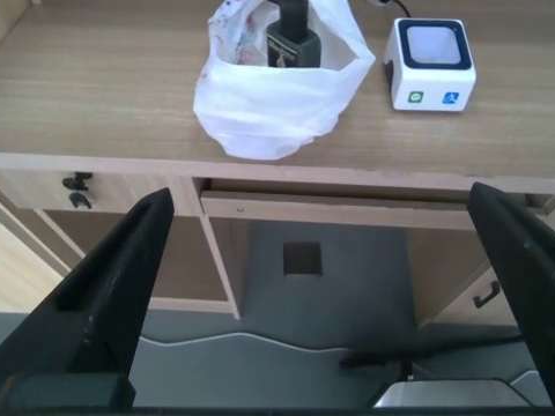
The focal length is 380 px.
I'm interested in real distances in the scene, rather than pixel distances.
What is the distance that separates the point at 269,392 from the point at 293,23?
84.6 cm

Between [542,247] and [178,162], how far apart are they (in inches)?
15.39

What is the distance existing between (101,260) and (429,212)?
489 millimetres

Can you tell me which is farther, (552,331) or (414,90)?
(414,90)

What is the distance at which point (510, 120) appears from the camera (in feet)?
1.588

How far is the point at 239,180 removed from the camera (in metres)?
0.521

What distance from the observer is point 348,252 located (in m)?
1.145

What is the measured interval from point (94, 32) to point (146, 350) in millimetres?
766

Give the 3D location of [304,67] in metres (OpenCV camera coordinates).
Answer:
(0.030, -0.154, 0.420)

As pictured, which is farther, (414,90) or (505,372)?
(505,372)

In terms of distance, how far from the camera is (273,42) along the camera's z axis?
426 mm

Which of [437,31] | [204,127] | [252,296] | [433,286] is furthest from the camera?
[252,296]

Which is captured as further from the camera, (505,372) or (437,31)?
(505,372)

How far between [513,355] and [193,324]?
853 mm

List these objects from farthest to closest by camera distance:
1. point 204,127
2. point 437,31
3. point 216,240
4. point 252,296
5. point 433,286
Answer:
1. point 252,296
2. point 433,286
3. point 216,240
4. point 437,31
5. point 204,127

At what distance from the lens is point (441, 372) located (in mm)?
959

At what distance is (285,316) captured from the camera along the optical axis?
103.8 cm

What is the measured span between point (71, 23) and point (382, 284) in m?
0.942

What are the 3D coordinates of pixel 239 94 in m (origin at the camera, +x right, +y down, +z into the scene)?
(-0.036, -0.110, 0.371)

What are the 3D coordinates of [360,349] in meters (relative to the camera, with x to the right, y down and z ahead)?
(0.218, 0.374, 0.989)

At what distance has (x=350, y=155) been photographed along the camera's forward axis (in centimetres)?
44.4

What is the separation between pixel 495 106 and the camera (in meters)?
0.499

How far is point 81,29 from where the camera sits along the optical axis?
587mm
